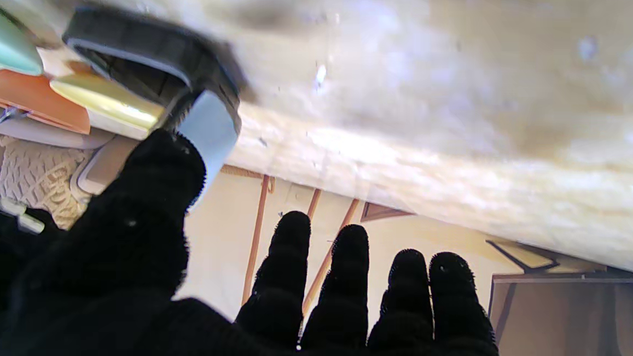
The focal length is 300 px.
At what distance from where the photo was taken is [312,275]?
50.7 centimetres

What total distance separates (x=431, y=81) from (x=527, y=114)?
0.04 meters

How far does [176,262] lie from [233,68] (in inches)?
4.46

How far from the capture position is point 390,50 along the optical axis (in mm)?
102

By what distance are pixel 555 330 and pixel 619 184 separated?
0.40 m

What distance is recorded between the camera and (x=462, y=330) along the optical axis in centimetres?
10.8

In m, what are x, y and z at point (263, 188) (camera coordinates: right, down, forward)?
(-0.100, 0.021, 0.572)

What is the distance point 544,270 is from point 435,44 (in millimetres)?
484

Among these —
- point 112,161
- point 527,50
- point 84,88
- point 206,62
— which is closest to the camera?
point 527,50

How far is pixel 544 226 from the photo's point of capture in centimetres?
28.7

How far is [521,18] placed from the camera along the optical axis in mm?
74

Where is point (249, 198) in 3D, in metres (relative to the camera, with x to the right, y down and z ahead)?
(-0.128, 0.040, 0.573)

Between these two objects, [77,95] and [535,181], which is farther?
[77,95]

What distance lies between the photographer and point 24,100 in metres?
0.28

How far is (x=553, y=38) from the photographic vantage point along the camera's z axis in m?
0.08

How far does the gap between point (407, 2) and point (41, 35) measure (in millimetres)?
223

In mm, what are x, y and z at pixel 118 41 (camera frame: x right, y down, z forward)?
(-83, -57, 128)

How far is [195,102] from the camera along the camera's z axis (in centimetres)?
13.0

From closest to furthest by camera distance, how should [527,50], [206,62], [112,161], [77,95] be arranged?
[527,50], [206,62], [77,95], [112,161]

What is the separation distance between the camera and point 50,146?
2.032 ft

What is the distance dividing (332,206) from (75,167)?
527mm

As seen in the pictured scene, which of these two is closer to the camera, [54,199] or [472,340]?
[472,340]
